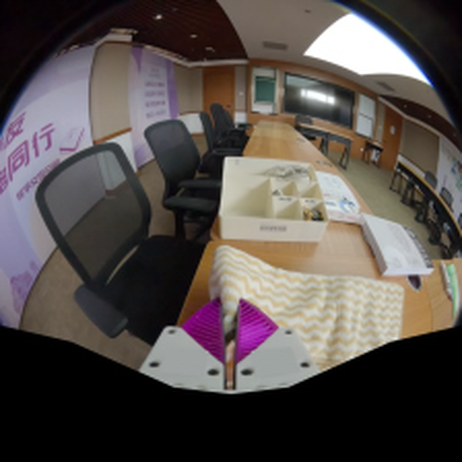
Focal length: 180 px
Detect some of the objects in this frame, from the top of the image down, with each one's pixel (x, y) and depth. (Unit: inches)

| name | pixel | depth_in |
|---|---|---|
| black television screen | [331, 102] | 141.5 |
| black mesh office chair | [300, 120] | 143.4 |
| black desk | [322, 133] | 112.8 |
| black mesh office chair | [225, 135] | 79.2 |
| black desk | [370, 147] | 156.0 |
| black mesh office chair | [211, 163] | 60.5 |
| white storage box | [262, 199] | 15.6 |
| black mesh office chair | [192, 199] | 29.6 |
| black mesh office chair | [93, 205] | 20.4 |
| white book | [341, 205] | 16.3 |

